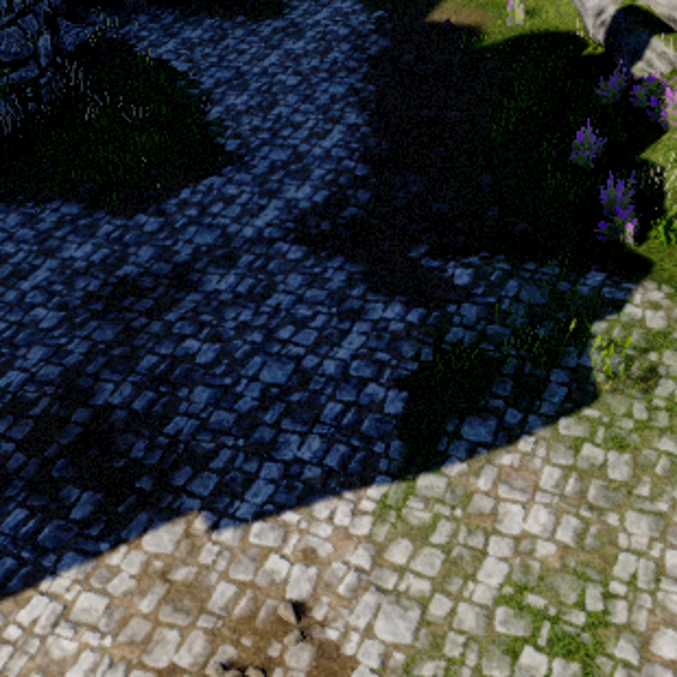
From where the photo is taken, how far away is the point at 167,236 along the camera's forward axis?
1252 centimetres

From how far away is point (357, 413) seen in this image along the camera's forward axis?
8.72 meters

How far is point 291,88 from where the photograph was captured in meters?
16.2

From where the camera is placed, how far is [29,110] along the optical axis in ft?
51.7

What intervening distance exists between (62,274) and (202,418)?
178 inches

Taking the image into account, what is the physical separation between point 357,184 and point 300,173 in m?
1.11

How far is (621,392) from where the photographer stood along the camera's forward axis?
28.8 feet

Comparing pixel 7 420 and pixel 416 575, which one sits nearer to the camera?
pixel 416 575

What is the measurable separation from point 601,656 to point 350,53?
14.8 metres

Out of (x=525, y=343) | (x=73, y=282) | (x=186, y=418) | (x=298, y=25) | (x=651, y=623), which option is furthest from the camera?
(x=298, y=25)

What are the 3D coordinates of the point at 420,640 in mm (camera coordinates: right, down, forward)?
(809, 2982, 6413)

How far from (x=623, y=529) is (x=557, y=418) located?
5.54 feet

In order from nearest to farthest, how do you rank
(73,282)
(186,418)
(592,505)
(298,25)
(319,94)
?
(592,505)
(186,418)
(73,282)
(319,94)
(298,25)

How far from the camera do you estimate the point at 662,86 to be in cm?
1373

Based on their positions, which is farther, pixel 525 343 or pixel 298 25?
pixel 298 25

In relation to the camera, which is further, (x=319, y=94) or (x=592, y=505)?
(x=319, y=94)

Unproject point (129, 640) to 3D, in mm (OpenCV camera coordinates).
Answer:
(-2088, 3032, 6573)

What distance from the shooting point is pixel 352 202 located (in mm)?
13013

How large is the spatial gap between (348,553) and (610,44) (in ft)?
43.4

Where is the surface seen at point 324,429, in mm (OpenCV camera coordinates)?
(-168, 1166, 8548)

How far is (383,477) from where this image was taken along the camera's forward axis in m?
7.95

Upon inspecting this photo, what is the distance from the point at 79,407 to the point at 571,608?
654 cm

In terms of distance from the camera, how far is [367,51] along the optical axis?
1767 cm
